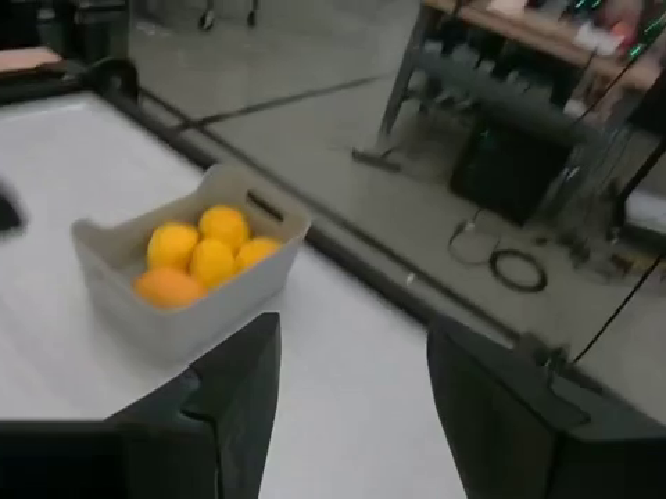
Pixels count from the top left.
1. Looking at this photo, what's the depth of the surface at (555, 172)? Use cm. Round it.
224 centimetres.
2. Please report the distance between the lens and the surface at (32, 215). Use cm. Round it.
49 centimetres.
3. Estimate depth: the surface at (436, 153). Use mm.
2908 millimetres.
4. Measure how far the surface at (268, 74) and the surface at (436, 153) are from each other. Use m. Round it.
1.35 metres.
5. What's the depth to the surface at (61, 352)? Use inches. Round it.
15 inches.
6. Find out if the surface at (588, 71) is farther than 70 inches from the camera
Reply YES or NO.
YES.
